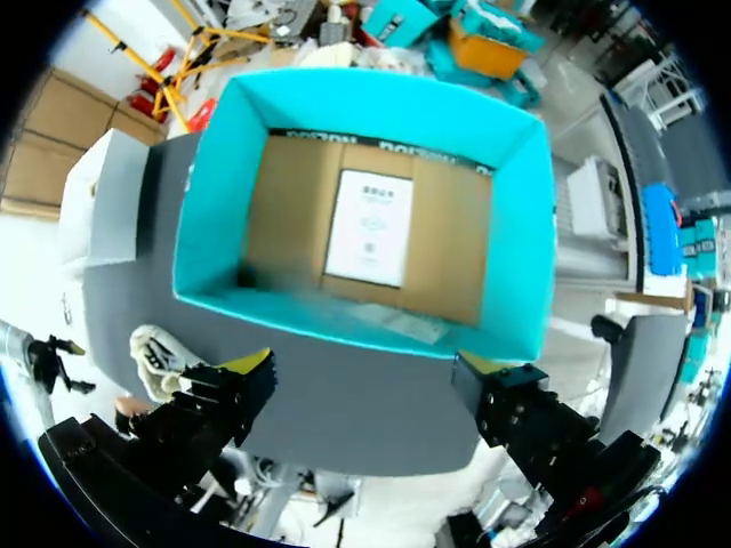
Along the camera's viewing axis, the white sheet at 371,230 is 35.0 cm out.
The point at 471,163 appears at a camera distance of 32.8 cm.
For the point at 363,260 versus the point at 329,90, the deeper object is the point at 363,260.
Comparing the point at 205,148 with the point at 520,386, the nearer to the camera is the point at 520,386.
